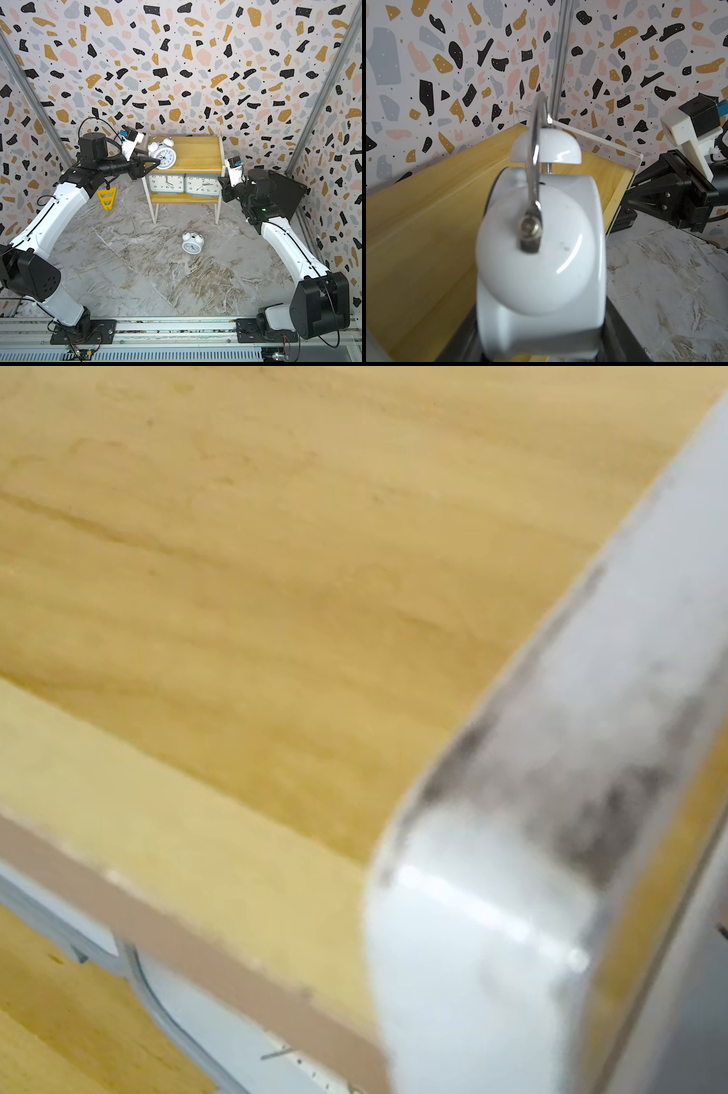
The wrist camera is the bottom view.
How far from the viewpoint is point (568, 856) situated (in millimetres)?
44

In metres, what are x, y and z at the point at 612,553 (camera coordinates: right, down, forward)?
(0.017, -0.011, 0.059)

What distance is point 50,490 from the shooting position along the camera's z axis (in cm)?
12.1

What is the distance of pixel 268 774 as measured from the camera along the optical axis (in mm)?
84

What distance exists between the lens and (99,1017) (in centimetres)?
27.1

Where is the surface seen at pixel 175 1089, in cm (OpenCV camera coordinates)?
(-4.6, 8.6, 25.3)

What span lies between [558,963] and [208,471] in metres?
0.092

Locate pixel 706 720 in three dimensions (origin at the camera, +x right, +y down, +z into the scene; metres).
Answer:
(0.020, -0.001, 0.049)

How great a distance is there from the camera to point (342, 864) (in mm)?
76

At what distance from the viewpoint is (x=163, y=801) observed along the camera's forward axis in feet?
0.275

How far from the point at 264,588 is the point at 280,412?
0.037 m

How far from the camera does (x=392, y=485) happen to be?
112 millimetres

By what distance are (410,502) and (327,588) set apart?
0.055 feet

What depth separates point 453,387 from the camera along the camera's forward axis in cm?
12.6

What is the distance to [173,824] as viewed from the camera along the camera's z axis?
0.270 ft
